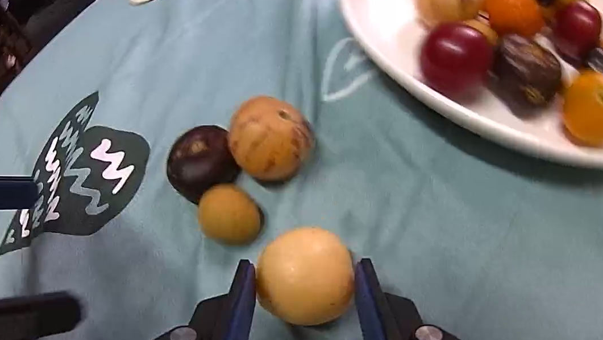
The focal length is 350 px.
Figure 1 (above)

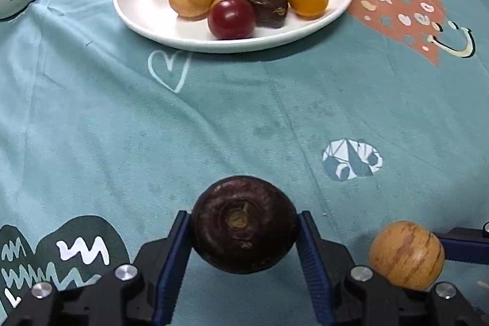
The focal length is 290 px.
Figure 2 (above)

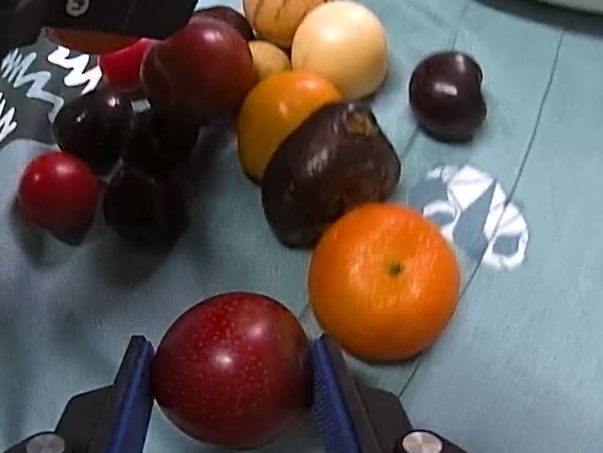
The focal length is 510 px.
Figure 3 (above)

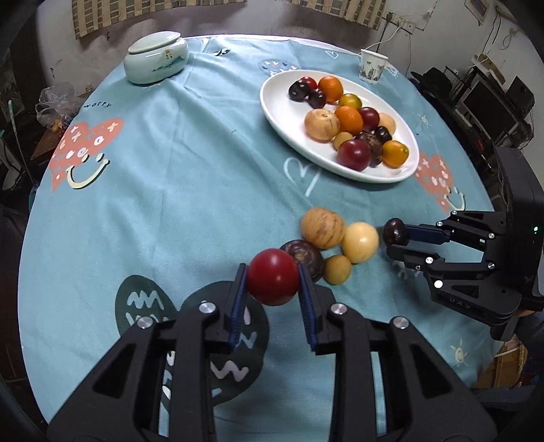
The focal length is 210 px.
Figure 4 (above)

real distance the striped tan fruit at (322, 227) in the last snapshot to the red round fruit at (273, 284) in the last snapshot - 85 mm.
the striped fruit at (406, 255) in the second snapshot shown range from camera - 113 mm.
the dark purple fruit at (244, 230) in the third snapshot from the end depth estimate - 104 mm.
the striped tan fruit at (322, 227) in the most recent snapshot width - 41 mm.
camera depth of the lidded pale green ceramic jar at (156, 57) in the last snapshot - 245 mm.
